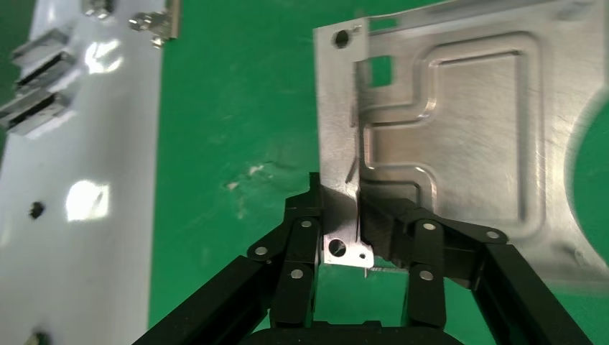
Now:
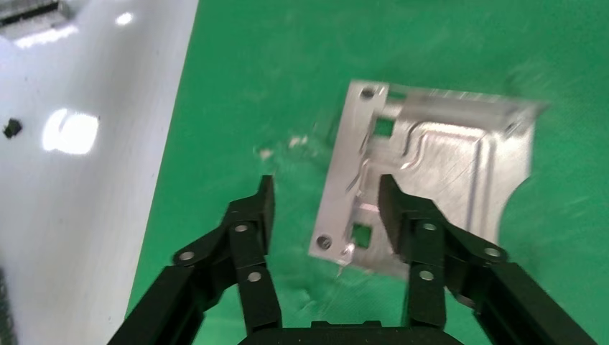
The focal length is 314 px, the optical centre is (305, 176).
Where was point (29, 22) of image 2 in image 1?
[35, 117]
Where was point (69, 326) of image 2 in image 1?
out of view
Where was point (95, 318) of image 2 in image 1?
out of view
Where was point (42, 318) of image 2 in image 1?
out of view
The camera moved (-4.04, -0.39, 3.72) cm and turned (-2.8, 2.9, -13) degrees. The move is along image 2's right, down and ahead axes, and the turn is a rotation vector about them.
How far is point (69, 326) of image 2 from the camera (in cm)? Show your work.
In image 1: out of view, so can't triangulate
Depth ≈ 31.2 cm
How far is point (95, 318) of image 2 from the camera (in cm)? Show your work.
In image 1: out of view, so can't triangulate
Depth ≈ 30.9 cm
